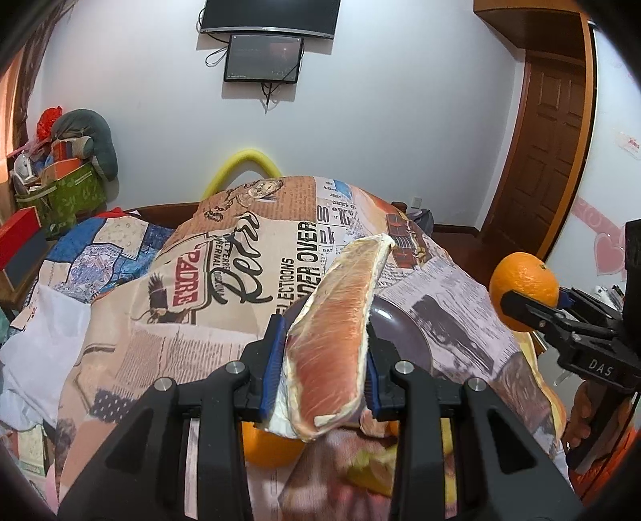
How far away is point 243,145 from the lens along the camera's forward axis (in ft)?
4.160

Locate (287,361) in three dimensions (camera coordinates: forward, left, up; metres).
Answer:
(0.090, 0.013, -0.040)

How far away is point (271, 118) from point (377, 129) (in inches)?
26.50

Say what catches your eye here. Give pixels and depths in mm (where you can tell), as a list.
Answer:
- dark round plate (405, 332): 306 mm
- brown panelled door (549, 132)

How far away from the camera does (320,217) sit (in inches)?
22.84

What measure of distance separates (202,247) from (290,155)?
1157 millimetres

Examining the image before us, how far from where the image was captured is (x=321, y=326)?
0.095 m

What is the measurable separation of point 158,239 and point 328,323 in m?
0.867

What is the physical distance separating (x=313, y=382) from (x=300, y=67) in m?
1.492

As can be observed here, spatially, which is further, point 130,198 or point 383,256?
point 130,198

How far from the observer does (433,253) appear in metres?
0.547

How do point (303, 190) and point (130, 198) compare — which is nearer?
point (303, 190)

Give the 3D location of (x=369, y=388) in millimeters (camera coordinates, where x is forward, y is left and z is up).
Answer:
(72, -16, -42)

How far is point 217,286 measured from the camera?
0.334 m

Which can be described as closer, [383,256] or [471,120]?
[383,256]

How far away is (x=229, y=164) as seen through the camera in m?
1.272

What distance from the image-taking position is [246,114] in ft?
3.831

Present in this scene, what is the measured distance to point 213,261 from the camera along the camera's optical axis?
39.7 cm
